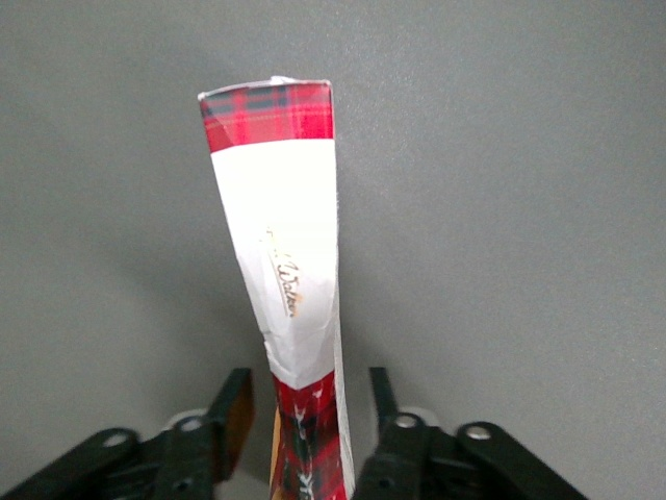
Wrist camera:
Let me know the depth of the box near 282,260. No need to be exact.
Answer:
About 0.12 m
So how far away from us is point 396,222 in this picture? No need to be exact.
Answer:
About 0.23 m
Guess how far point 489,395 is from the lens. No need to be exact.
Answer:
About 0.24 m
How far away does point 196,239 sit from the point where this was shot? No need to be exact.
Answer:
About 0.23 m
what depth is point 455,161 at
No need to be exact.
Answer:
About 0.22 m
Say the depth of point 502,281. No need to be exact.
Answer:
About 0.23 m
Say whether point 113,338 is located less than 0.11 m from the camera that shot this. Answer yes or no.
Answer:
No
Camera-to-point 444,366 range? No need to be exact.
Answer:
About 0.24 m
